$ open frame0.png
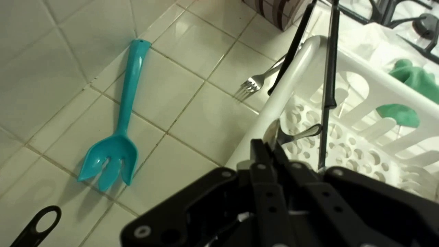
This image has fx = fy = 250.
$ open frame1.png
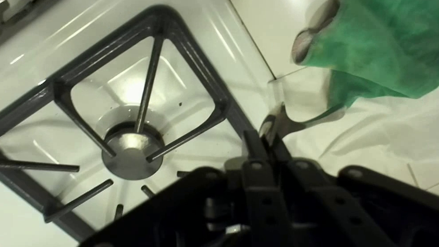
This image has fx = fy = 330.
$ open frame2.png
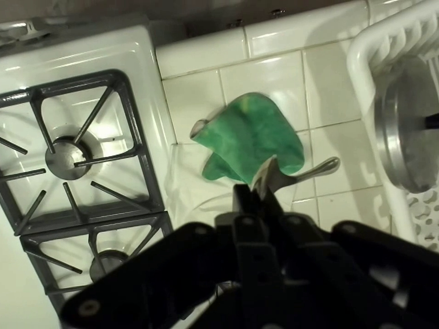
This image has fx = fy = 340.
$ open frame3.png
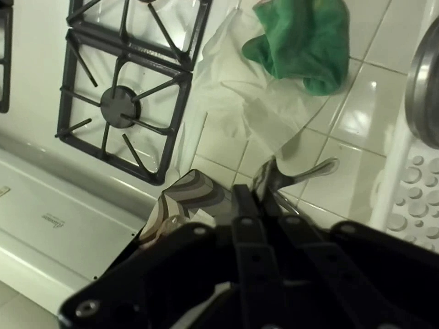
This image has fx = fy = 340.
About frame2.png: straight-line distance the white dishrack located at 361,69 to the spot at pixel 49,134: 43.4 cm
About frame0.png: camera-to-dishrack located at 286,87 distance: 29.9 cm
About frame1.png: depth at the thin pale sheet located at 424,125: 36.1 cm
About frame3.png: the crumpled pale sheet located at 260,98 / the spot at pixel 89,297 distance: 47.6 cm
